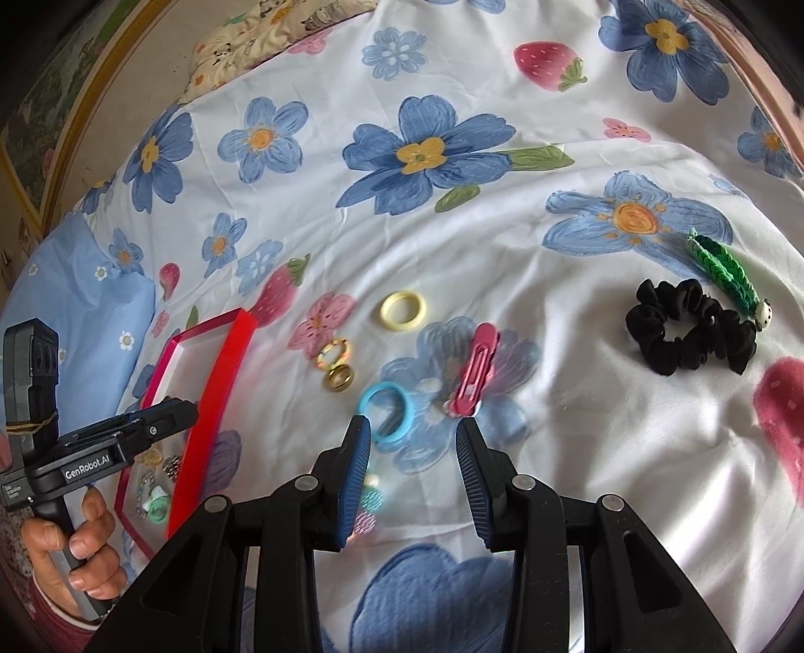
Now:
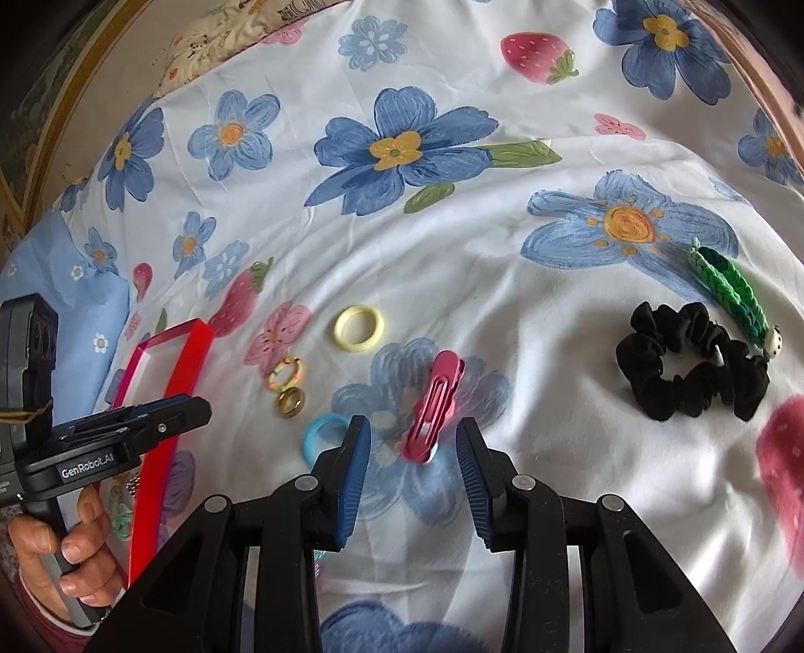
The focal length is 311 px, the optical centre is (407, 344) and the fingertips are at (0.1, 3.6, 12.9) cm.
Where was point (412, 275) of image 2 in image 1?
[449, 264]
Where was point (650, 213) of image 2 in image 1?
[653, 208]
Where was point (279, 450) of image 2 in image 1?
[330, 421]
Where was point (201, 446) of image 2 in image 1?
[247, 424]
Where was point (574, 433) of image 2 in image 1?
[595, 385]
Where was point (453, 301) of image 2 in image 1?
[486, 285]
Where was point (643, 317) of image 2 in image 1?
[647, 291]
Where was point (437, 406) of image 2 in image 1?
[479, 370]
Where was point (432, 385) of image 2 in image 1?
[474, 352]
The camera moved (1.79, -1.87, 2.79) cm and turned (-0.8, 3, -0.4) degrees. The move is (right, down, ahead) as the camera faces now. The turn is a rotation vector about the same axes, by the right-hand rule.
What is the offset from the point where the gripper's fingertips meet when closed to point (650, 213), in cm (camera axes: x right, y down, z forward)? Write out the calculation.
Match in image 1: (653, 208)
Lens distortion: too large to triangulate
Depth ≈ 16.8 cm
Right of the camera ≈ 18.8 cm
Down from the camera ≈ -10.2 cm
From the fingertips = (right, down, depth) - fingertips = (18.8, -10.2, 16.8) - (0.1, 3.6, 12.9) = (18.7, -13.8, 3.9) cm
Between the fingers? no
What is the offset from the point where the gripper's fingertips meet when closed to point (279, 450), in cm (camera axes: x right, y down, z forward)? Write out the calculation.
Match in image 1: (330, 421)
Lens distortion: too large to triangulate
Depth ≈ 18.0 cm
Right of the camera ≈ -8.3 cm
Down from the camera ≈ 6.8 cm
From the fingertips = (right, down, depth) - fingertips = (-8.3, 6.8, 18.0) - (0.1, 3.6, 12.9) = (-8.4, 3.2, 5.1) cm
Between the fingers? no
